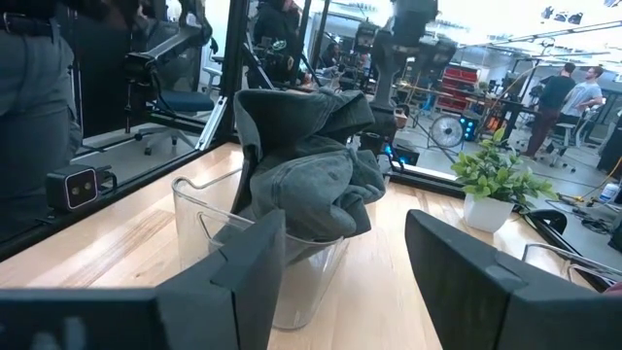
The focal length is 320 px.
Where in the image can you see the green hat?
(306, 185)

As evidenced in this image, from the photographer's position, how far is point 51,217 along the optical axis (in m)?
0.369

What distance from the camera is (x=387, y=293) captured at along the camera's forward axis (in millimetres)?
378

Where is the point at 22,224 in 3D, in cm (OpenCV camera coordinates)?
(-32.6, 5.6, 35.1)

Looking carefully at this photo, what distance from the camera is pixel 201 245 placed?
0.279 metres

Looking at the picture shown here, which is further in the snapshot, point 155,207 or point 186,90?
point 186,90

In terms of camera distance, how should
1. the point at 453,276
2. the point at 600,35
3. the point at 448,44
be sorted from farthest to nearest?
the point at 600,35 → the point at 448,44 → the point at 453,276

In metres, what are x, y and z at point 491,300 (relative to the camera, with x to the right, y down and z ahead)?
(0.036, 0.026, 0.063)

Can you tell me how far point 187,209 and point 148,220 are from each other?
0.193m

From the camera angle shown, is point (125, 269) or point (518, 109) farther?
point (518, 109)

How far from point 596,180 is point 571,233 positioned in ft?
5.136

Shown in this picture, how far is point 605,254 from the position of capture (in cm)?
227.2

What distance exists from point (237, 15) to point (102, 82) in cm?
300.5

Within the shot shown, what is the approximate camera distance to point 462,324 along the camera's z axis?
0.073 m

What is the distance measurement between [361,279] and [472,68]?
422.0cm

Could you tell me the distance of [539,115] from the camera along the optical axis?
12.596 feet

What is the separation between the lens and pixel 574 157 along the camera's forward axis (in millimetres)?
3843

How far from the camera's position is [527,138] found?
3.949 m
